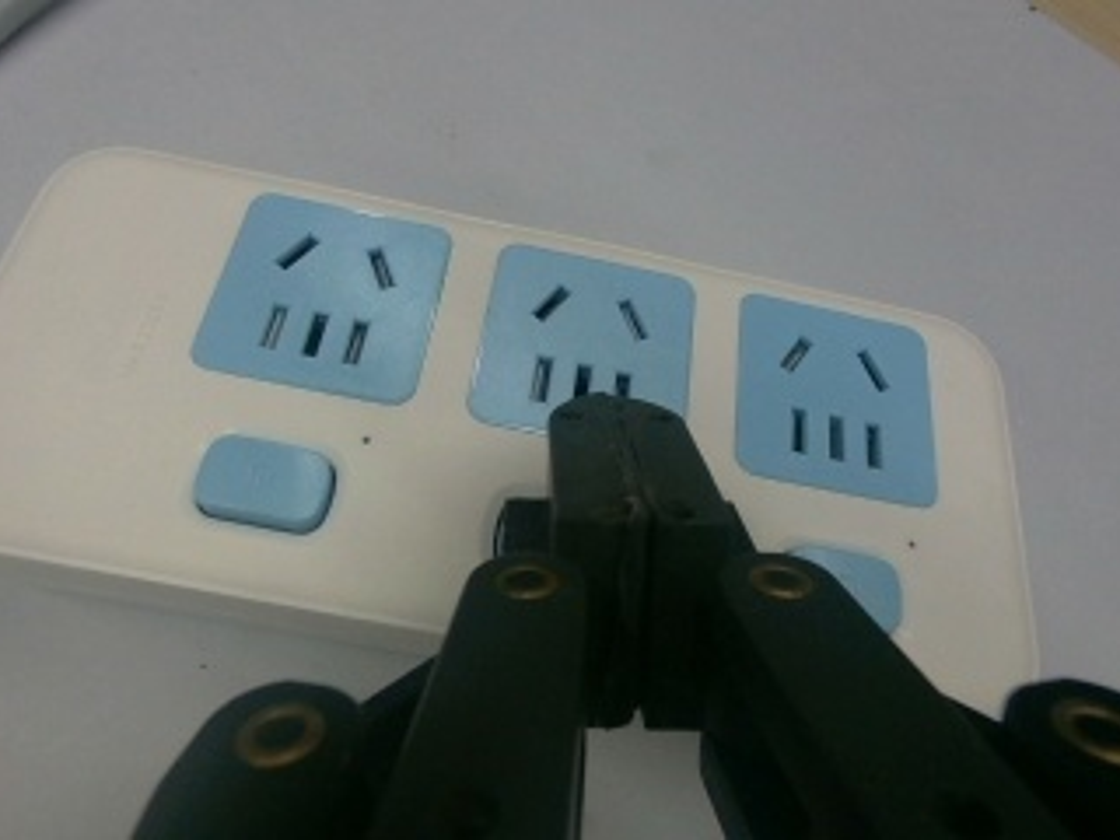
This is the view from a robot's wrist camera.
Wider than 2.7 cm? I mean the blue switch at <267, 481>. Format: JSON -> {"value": false}
